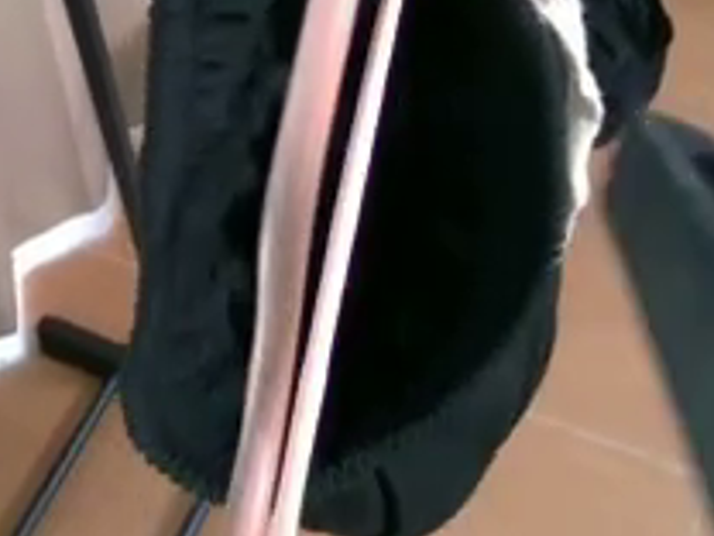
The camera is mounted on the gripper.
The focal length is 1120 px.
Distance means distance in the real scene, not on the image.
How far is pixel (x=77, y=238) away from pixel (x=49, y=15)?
approx 35.0 cm

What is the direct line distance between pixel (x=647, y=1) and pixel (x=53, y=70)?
About 62.4 cm, straight-line.

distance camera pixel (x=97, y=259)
138.0 cm.

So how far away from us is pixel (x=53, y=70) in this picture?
The camera is 117.8 cm from pixel (x=53, y=70).

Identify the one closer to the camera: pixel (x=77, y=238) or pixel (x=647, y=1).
Pretty sure it's pixel (x=647, y=1).

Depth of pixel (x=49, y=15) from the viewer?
Its depth is about 112.9 cm.

